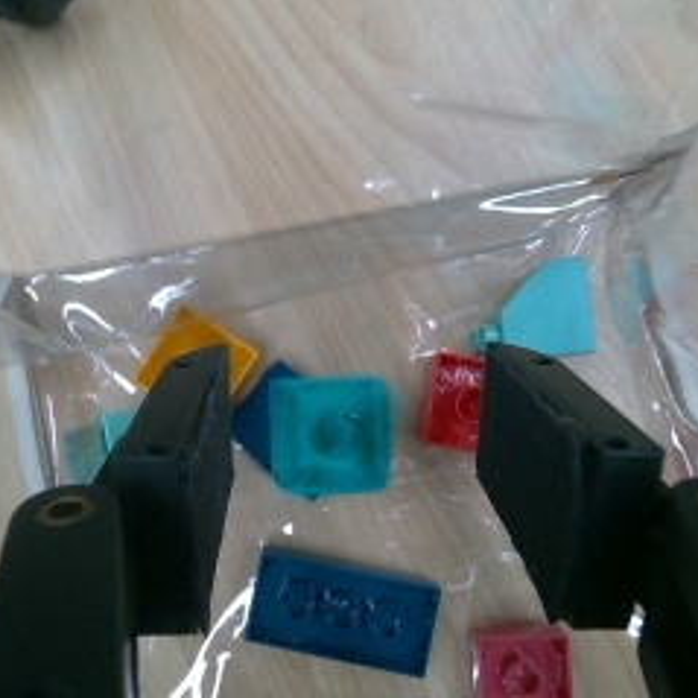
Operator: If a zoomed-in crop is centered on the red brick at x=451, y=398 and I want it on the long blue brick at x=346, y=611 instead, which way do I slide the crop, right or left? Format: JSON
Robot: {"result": "left"}
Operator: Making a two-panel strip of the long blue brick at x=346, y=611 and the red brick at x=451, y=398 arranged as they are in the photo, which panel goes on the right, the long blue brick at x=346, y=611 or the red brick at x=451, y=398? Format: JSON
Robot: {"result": "the red brick"}
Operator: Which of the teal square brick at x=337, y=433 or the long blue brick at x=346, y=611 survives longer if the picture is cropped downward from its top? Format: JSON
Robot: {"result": "the long blue brick"}
